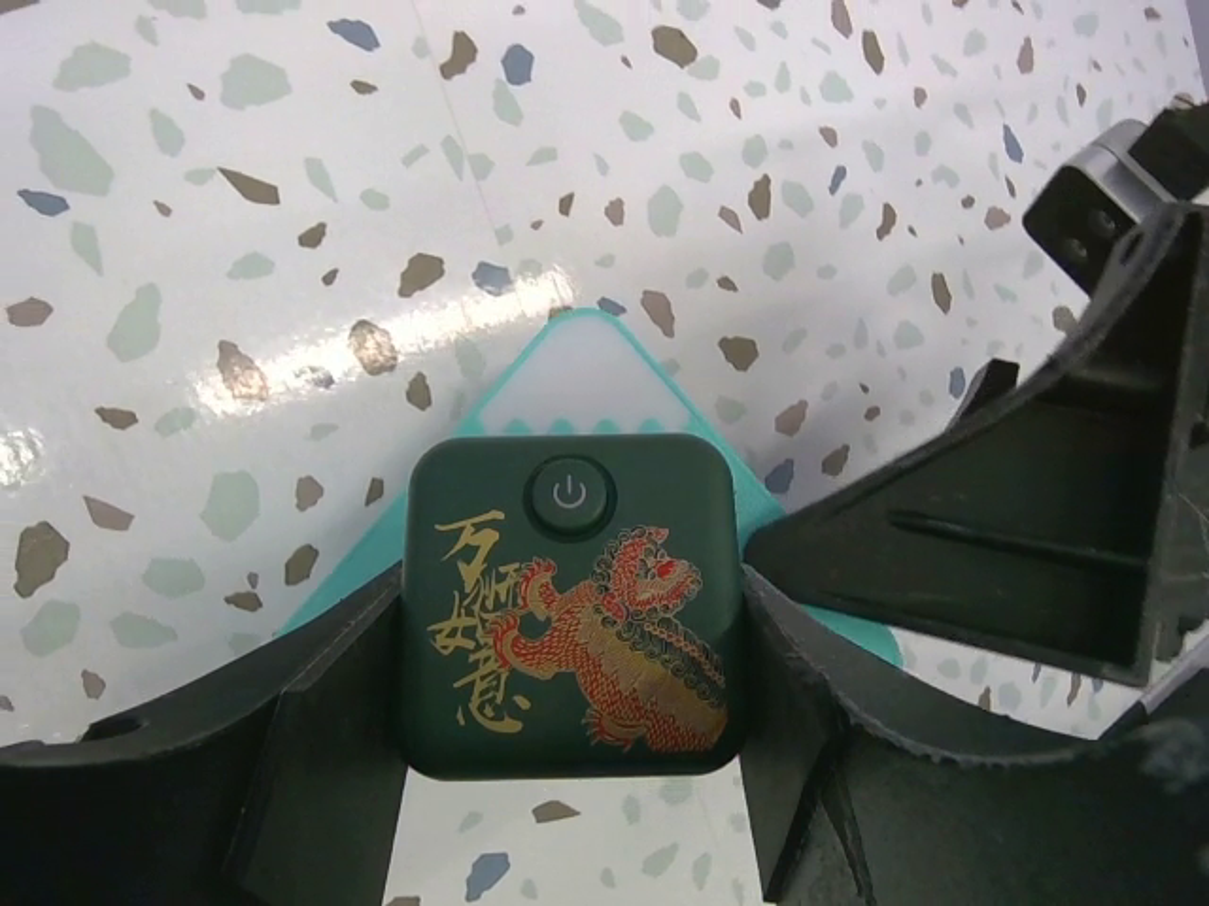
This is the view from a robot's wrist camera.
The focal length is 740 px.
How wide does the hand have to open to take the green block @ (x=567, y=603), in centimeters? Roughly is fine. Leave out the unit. 5
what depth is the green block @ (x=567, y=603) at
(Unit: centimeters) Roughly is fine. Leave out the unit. 11
